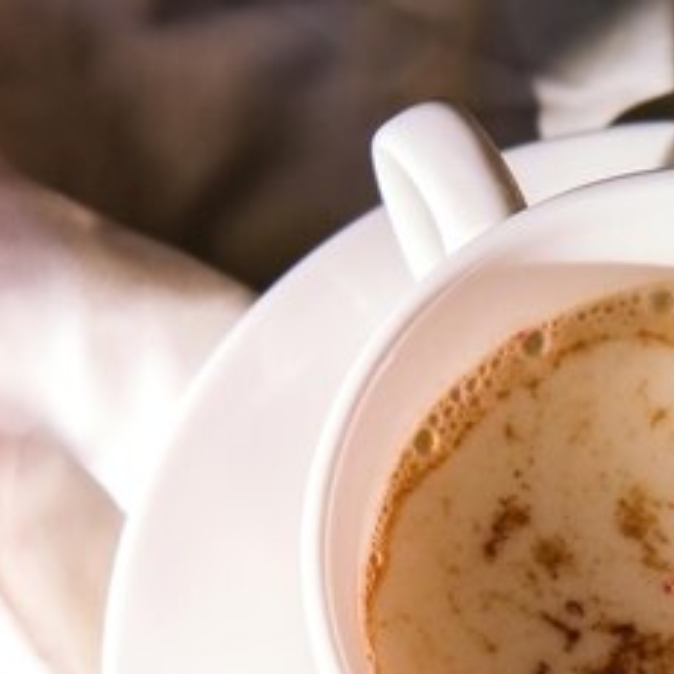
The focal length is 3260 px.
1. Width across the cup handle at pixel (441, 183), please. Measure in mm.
~16 millimetres
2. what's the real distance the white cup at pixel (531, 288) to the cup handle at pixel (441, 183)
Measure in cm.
~2.2 centimetres
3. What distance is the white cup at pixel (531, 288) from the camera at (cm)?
~40.4 centimetres
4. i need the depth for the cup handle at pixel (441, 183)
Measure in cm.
~38.9 centimetres
